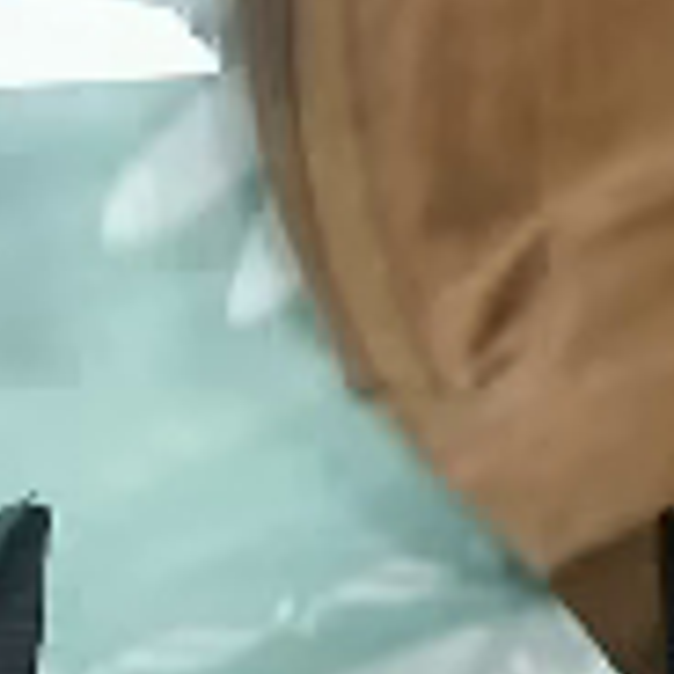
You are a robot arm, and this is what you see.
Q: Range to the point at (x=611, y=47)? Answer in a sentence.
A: The distance from the camera to the point at (x=611, y=47) comes out to 19.8 cm.
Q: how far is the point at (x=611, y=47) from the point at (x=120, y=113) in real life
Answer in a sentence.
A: The point at (x=120, y=113) and the point at (x=611, y=47) sit about 6.1 cm from each other.
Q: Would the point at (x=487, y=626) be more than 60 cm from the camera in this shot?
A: No.
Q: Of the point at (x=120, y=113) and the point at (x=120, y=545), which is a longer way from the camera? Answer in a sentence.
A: Of the point at (x=120, y=113) and the point at (x=120, y=545), the more distant from the viewpoint is the point at (x=120, y=545).
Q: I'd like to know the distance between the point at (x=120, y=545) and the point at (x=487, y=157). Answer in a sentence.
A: Between the point at (x=120, y=545) and the point at (x=487, y=157), the distance is 6.4 cm.
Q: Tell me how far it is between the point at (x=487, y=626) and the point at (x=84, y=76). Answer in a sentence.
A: A straight line from the point at (x=487, y=626) to the point at (x=84, y=76) would be 15.1 cm long.
